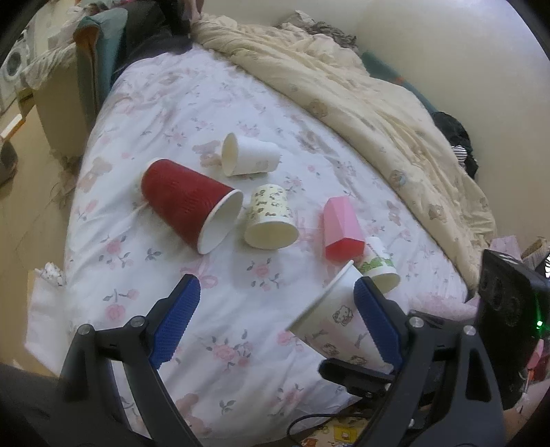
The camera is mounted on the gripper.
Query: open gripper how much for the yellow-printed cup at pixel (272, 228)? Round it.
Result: My estimate is 6 centimetres.
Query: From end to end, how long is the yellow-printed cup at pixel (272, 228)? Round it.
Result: 9 centimetres.
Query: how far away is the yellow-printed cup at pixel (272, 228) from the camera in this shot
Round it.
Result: Close to 26 centimetres.
